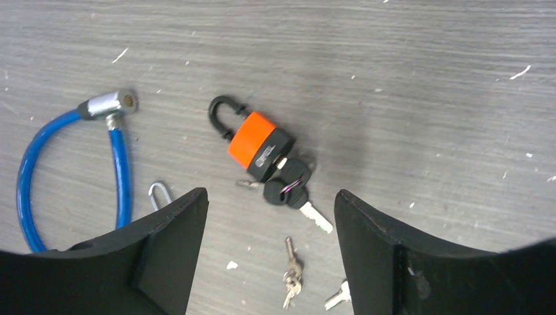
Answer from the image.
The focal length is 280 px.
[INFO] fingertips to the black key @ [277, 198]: 9.2 centimetres.
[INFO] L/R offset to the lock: 0.7 centimetres left.
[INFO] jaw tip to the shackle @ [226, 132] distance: 12.0 centimetres.
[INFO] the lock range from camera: 22.8 centimetres.
